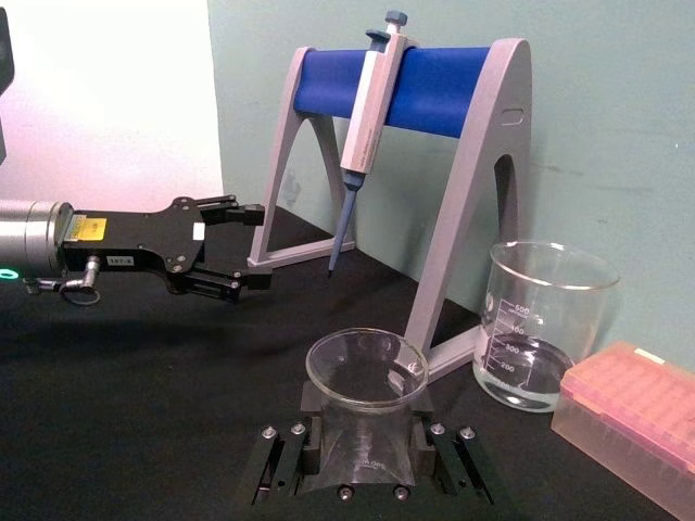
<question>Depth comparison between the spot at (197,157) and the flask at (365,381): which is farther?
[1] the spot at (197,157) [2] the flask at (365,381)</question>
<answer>1</answer>
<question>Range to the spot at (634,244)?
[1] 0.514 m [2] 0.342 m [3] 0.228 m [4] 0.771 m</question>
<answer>2</answer>
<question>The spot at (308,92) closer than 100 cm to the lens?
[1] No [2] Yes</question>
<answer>2</answer>
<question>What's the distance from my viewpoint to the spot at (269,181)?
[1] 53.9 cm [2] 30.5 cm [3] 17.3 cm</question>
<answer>1</answer>
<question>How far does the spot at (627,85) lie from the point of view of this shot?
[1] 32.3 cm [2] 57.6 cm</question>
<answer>1</answer>
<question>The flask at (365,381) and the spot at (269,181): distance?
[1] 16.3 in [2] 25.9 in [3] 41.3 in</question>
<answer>1</answer>
